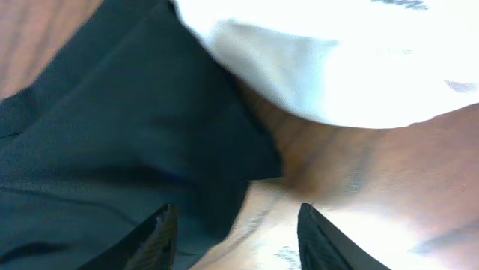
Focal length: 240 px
- how much do i slide the jaws over and up or down so they're lined up on the black fabric seen at (133,136)
A) 6.3cm to the right, 0.9cm up
B) 6.3cm to the left, 0.9cm up
- B)
- How far must the jaws travel forward to reach the level of the black fabric seen at (133,136)?
A) 3.2cm
B) 6.0cm
- B)
